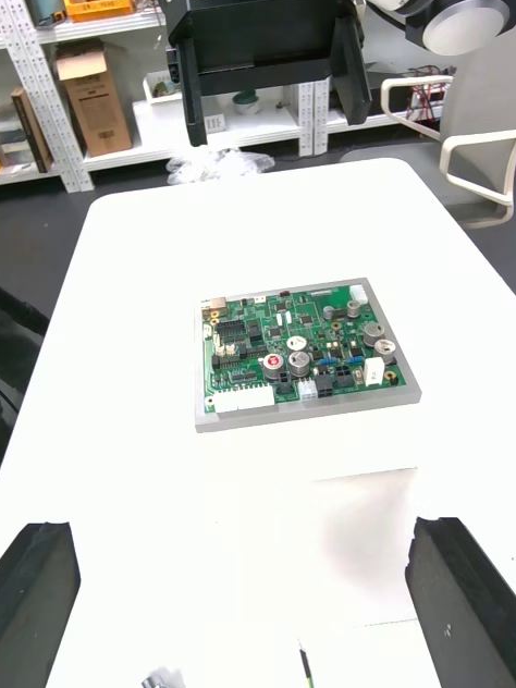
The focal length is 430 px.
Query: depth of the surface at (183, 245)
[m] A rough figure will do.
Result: 0.83 metres
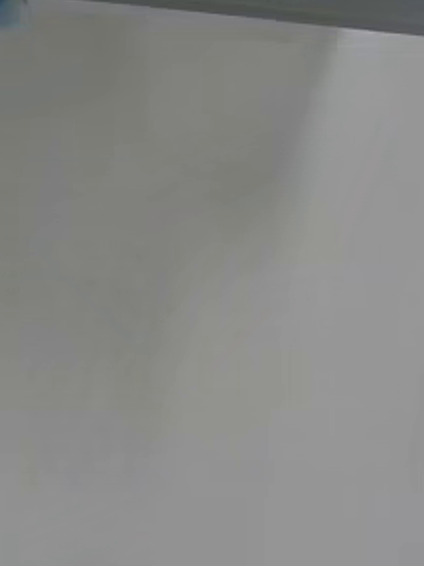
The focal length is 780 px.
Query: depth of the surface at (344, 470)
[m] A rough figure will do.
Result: 0.26 metres
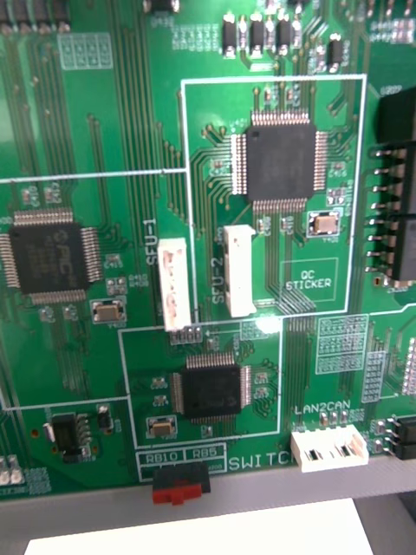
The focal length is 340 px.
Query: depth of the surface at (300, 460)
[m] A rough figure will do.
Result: 0.06 metres
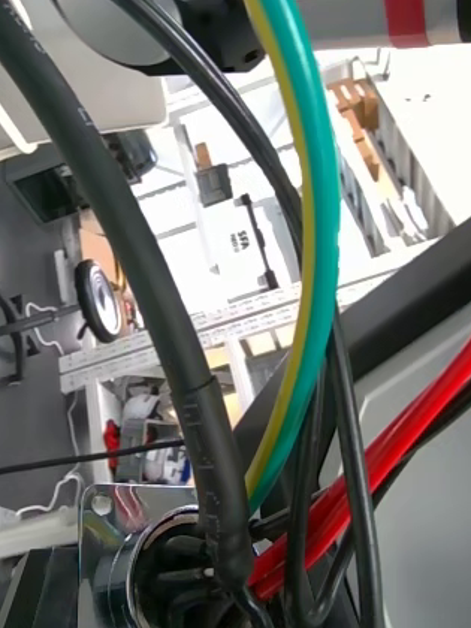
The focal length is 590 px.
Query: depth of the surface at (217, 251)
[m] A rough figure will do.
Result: 2.75 metres
